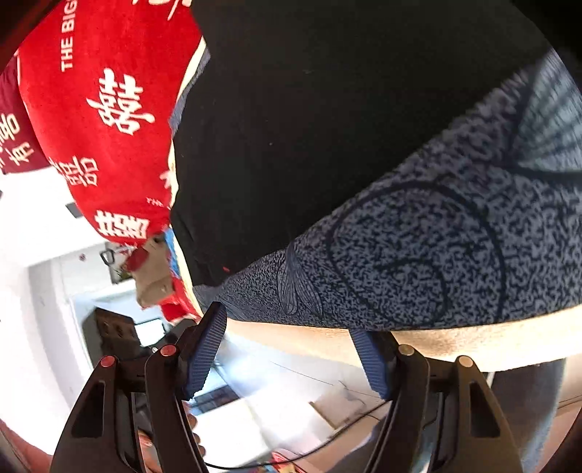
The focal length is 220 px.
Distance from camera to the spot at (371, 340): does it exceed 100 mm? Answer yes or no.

No

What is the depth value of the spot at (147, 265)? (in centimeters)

The depth is 106.9 cm.

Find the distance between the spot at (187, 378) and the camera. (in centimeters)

6.1 cm or so.

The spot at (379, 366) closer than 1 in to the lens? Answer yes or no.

No

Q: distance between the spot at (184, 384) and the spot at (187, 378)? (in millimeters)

Around 3 mm, point to point.

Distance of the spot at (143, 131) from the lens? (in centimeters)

The camera is 45.3 cm from the spot at (143, 131).

